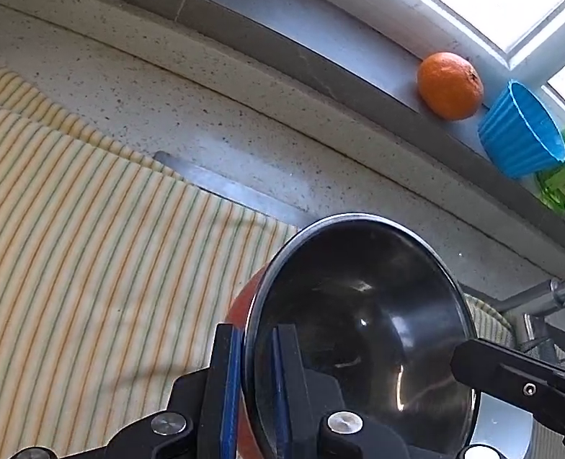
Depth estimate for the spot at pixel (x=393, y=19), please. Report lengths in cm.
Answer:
around 44.7cm
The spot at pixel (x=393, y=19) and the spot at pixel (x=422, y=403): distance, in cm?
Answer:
around 41.8cm
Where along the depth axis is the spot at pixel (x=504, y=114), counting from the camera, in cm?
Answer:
around 43.1cm
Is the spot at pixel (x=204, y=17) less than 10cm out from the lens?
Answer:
no
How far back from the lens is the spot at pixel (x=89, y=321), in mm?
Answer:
around 238mm
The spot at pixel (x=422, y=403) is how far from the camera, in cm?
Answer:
around 17.2cm
